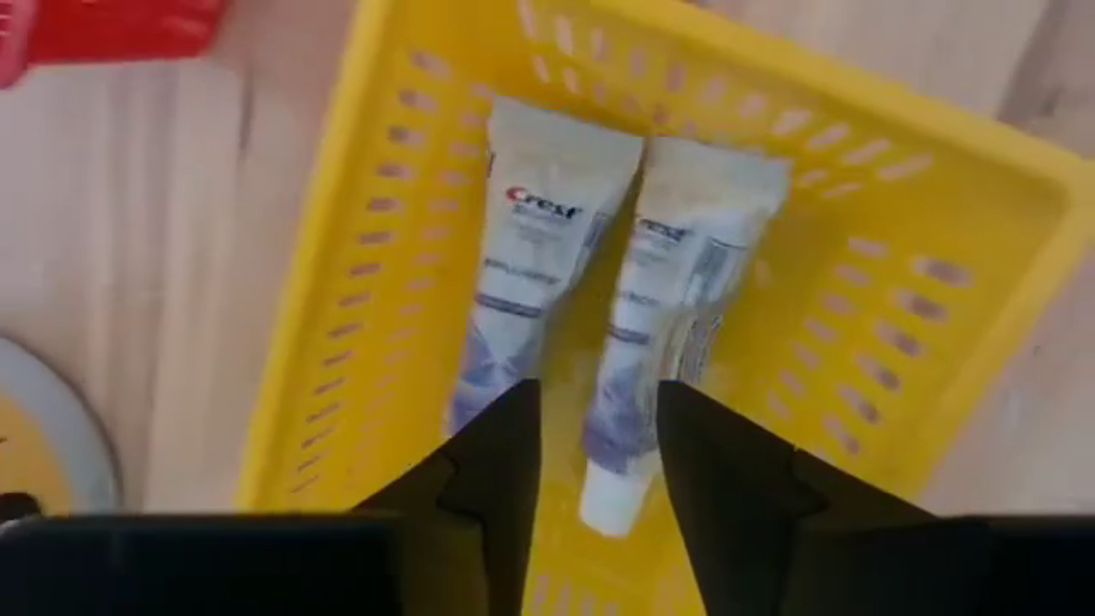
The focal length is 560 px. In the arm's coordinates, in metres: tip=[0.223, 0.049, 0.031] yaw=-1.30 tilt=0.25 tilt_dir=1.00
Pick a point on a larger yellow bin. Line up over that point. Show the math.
Larger yellow bin: at (917, 255)
Going straight down, the gripper lands at: (609, 383)
Error right in the picture ≈ 0.057 m
Error up in the picture ≈ 0.031 m
Picture right, in the arm's axes = (cos(yaw), sin(yaw)) = (cos(-1.30), sin(-1.30)) = (0.267, -0.964)
Picture up, in the arm's axes = (-sin(yaw), cos(yaw)) = (0.964, 0.267)
Move = error right × picture right + error up × picture up = 0.057 × (0.267, -0.964) + 0.031 × (0.964, 0.267) = (0.045, -0.047) m
Target = tip + move = (0.223, 0.049) + (0.045, -0.047) = (0.268, 0.002) m
Length of the move = √(0.045² + (-0.047)²) = 0.065 m
Lined up already (within 0.02 m)? 0.065 ≥ 0.02, so no
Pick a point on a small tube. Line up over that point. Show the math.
Small tube: at (712, 195)
Going straight down, the gripper lands at: (609, 383)
Error right in the picture ≈ 0.021 m
Error up in the picture ≈ 0.042 m
Picture right, in the arm's axes = (cos(yaw), sin(yaw)) = (cos(-1.30), sin(-1.30)) = (0.267, -0.964)
Picture up, in the arm's axes = (-sin(yaw), cos(yaw)) = (0.964, 0.267)
Move = error right × picture right + error up × picture up = 0.021 × (0.267, -0.964) + 0.042 × (0.964, 0.267) = (0.046, -0.009) m
Target = tip + move = (0.223, 0.049) + (0.046, -0.009) = (0.269, 0.040) m
Length of the move = √(0.046² + (-0.009)²) = 0.047 m
Lined up already (within 0.02 m)? 0.047 ≥ 0.02, so no
